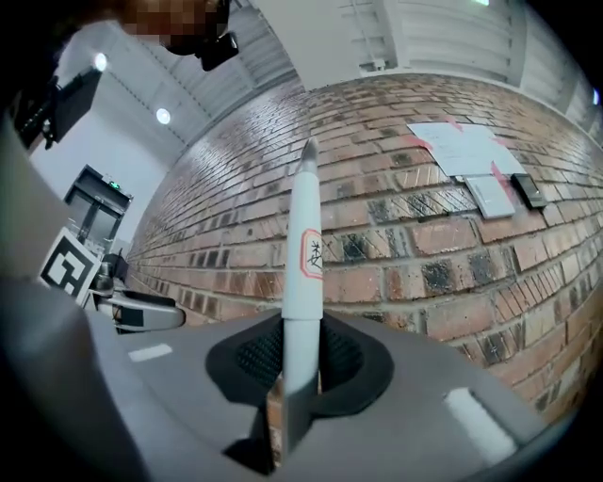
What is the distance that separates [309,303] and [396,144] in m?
0.381

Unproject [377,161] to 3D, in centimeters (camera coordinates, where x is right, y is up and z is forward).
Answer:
(15.8, 16.9, 26.4)

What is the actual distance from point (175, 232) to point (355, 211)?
0.809 metres

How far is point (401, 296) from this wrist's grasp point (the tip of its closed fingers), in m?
0.152

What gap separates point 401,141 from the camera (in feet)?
0.848

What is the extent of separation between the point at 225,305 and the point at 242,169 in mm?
474

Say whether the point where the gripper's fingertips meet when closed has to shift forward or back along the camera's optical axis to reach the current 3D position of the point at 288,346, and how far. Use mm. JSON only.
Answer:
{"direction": "back", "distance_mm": 21}

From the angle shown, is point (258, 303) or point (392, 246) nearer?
point (392, 246)

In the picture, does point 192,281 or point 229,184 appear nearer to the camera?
point 192,281

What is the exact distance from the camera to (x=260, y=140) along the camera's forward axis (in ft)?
1.847

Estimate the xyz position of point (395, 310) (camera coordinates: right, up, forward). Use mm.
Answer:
(122, -93, 160)

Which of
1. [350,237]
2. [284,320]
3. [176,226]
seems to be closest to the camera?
[284,320]

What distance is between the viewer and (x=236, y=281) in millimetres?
285

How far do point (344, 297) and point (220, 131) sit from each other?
82.69 inches

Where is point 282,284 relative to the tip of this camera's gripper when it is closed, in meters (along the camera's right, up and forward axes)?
(-0.030, -0.025, 0.134)

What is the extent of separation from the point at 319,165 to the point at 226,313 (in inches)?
15.80

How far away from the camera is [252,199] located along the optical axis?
379 millimetres

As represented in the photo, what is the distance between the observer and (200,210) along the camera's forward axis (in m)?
0.523

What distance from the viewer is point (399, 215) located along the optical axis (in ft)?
0.673

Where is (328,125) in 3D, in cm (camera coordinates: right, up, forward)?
(8.2, 38.1, 39.7)

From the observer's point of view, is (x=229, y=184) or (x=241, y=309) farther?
(x=229, y=184)

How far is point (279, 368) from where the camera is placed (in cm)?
8.5

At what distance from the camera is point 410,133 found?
0.258 meters

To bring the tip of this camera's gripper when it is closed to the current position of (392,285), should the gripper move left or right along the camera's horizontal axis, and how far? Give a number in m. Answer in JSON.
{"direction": "right", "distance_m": 0.129}

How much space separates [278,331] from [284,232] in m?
0.213

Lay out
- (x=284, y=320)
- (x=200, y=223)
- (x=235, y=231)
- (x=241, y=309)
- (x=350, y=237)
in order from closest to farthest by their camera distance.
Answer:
1. (x=284, y=320)
2. (x=350, y=237)
3. (x=241, y=309)
4. (x=235, y=231)
5. (x=200, y=223)

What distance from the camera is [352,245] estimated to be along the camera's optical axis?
8.65 inches
